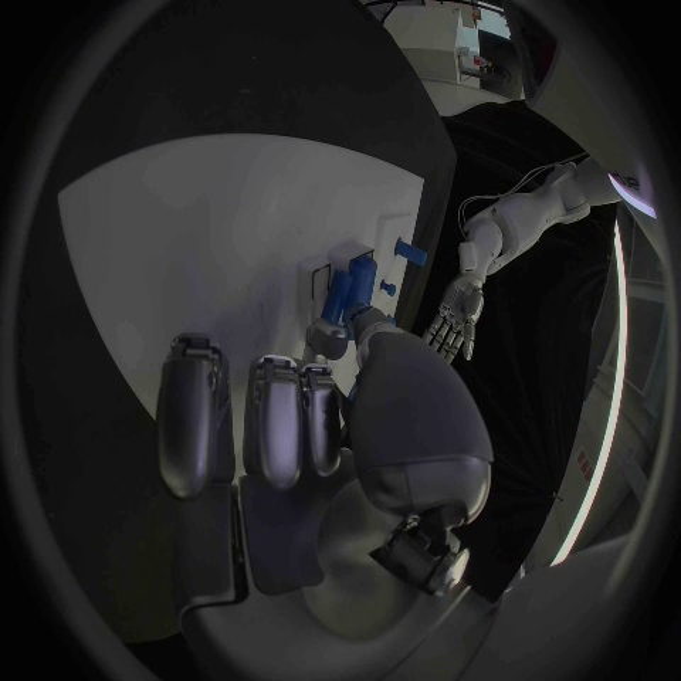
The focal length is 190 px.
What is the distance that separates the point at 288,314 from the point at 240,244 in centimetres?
5.8

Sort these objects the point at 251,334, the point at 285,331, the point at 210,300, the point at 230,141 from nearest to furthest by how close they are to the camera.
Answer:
the point at 230,141, the point at 210,300, the point at 251,334, the point at 285,331

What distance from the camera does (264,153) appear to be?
7.6 centimetres

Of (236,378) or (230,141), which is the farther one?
(236,378)

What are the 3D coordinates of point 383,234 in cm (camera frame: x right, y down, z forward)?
(5.6, -9.6, 20.3)

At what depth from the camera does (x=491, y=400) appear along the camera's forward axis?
2.276 ft

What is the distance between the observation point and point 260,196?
0.085m

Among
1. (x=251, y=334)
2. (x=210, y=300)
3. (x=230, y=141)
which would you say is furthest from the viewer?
(x=251, y=334)

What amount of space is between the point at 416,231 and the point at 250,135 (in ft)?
1.139

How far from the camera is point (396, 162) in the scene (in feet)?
0.581

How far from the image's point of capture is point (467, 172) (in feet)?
2.505

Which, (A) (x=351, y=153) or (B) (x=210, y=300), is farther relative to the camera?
(A) (x=351, y=153)

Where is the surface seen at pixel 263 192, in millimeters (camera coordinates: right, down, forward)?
(-38, -62, 85)

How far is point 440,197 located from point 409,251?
1.158 feet

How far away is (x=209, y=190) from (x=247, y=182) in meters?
0.020

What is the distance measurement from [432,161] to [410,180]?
128 mm

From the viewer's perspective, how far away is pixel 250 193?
3.14 inches

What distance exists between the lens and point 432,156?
0.872ft

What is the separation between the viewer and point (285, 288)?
4.93 inches

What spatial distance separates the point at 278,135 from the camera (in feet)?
0.252

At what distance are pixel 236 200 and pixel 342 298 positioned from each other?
89mm

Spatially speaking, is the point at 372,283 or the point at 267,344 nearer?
the point at 267,344

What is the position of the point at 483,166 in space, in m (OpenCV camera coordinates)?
(0.837, -0.782, 0.720)
